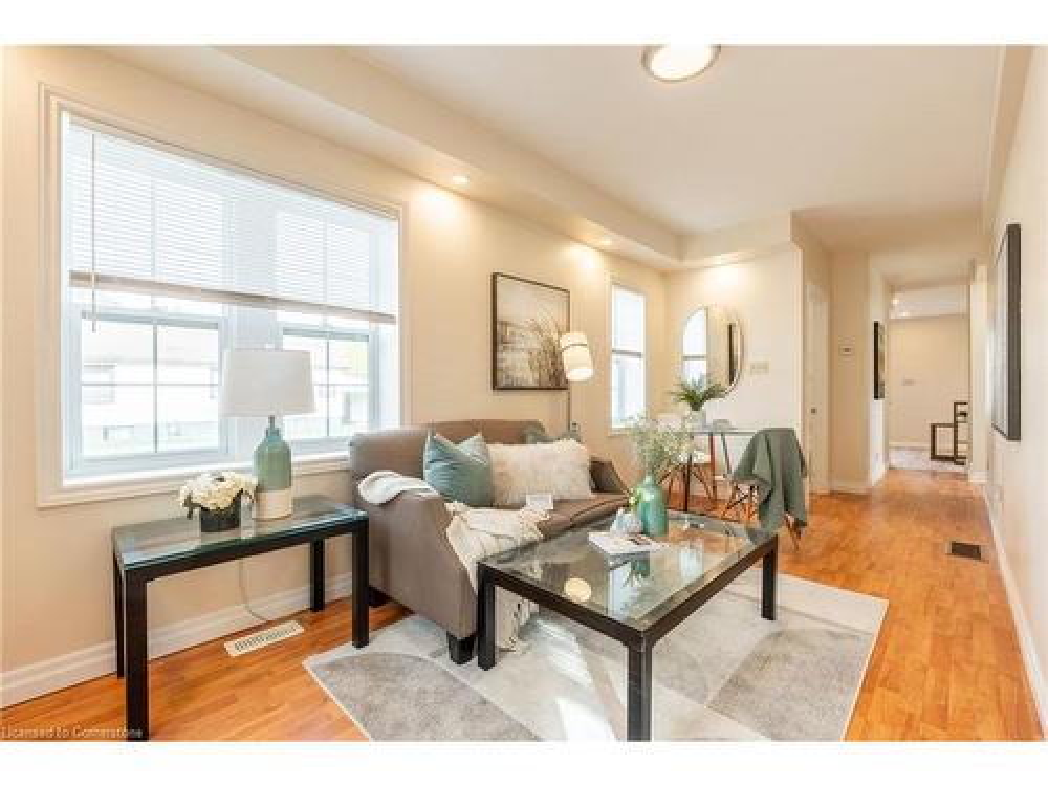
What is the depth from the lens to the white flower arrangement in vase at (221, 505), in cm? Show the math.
Edge pixels: (178, 498), (252, 498)
Actual size across the line of sight ≈ 26.8 cm
Size in the image = 252 − 178 = 74 px
Focal length ≈ 470 px
Depth = focal length × actual size ÷ size in the image = 470 × 26.8 ÷ 74 = 170.2 cm
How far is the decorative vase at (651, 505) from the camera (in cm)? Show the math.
Edge pixels: (646, 474), (655, 538)
Actual size across the line of sight ≈ 28.4 cm
Size in the image = √((655 − 646)² + (538 − 474)²) = 65 px
Depth = focal length × actual size ÷ size in the image = 470 × 28.4 ÷ 65 = 205.4 cm
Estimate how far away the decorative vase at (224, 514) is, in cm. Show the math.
Edge pixels: (197, 514), (241, 513)
Actual size across the line of sight ≈ 16.0 cm
Size in the image = √((241 − 197)² + (514 − 513)²) = 44 px
Depth = focal length × actual size ÷ size in the image = 470 × 16.0 ÷ 44 = 170.9 cm
